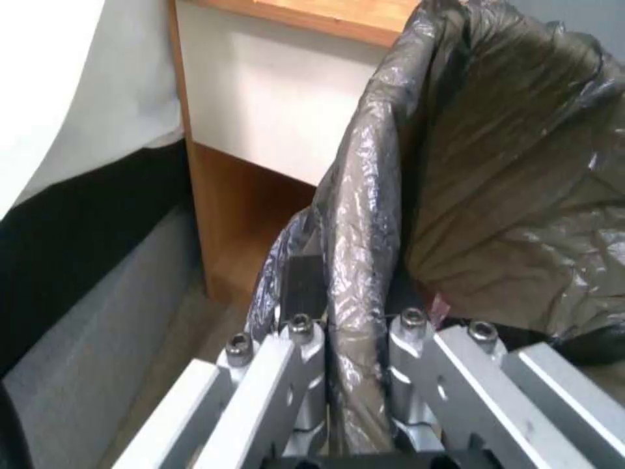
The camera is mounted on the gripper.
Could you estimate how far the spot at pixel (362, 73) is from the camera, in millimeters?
328 millimeters.
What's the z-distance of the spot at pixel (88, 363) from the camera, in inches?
16.2 inches.
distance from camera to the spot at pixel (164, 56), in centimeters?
39.0 centimeters.
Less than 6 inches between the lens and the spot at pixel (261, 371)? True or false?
True.
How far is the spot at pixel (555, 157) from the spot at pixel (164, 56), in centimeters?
40.7 centimeters.
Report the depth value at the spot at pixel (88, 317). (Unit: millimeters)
404 millimeters.
